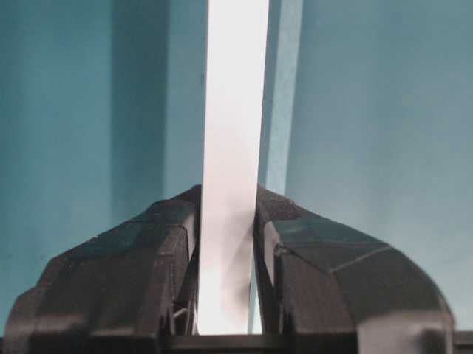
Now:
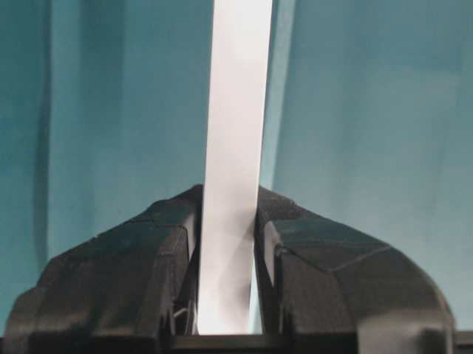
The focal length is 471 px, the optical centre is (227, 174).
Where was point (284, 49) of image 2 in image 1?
[293, 27]
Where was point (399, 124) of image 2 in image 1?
[457, 125]
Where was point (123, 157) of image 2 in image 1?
[76, 185]
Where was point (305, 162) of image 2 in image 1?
[328, 183]
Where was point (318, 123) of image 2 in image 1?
[345, 128]
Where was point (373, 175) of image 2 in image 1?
[423, 197]
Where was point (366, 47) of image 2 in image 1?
[408, 20]
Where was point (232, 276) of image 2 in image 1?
moved
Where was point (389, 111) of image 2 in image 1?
[442, 108]
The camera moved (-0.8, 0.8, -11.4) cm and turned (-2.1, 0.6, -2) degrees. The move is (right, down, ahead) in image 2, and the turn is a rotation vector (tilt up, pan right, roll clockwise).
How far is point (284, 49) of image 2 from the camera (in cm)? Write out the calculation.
In image 1: (293, 27)
Lens distortion: small
Corrected for the turn = (293, 27) rotated by (2.1, -0.6, 2) degrees = (294, 10)
Disparity in y = 10 − 49 = -39 px
Pixels from centre = 10 − 174 = -164 px
Depth = (focal length × move down − pixels from centre × move ahead) / disparity = (471 × 0.8 − (-164) × (-11.4)) / (-39) = (376.8 − 1869.6) / (-39) = -1492.8 / (-39) = 38.3 cm
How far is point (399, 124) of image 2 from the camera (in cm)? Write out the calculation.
In image 1: (457, 125)
Lens distortion: small
Corrected for the turn = (457, 125) rotated by (2.1, -0.6, 2) degrees = (454, 116)
Disparity in x = 454 − 399 = 55 px
Pixels from centre = 454 − 227 = 227 px
Depth = (focal length × move right − pixels from centre × move ahead) / disparity = (471 × (-0.8) − 227 × (-11.4)) / 55 = (-376.8 − (-2587.8)) / 55 = 2211 / 55 = 40.2 cm
